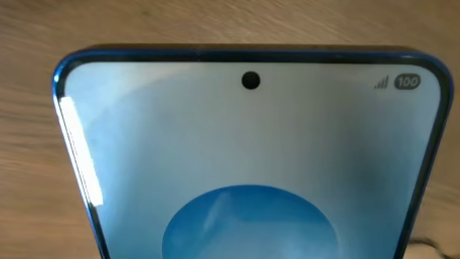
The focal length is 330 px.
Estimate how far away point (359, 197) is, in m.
0.070
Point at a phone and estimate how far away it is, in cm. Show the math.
Location: (252, 150)
Opposite edges: (83, 197), (421, 197)
Size in pixels = 421 - 83 = 338 px
Actual size ~ 7.3 cm
Distance = focal length * actual size / size in pixels = 330 * 7.3 / 338 = 7.1 cm
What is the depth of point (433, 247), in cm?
41.7
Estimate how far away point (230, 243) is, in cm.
7.7
